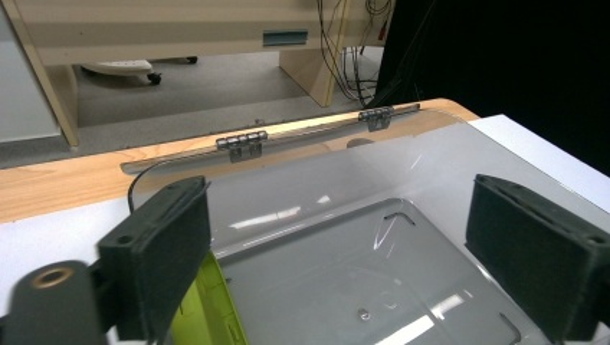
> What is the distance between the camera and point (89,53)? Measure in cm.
around 108.1 cm
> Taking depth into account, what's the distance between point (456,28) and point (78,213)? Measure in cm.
around 141.7 cm
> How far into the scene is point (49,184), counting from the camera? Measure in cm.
around 29.3 cm
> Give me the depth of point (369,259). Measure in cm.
around 24.9 cm
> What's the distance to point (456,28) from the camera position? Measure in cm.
around 124.9 cm
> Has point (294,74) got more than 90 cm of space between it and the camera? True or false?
true
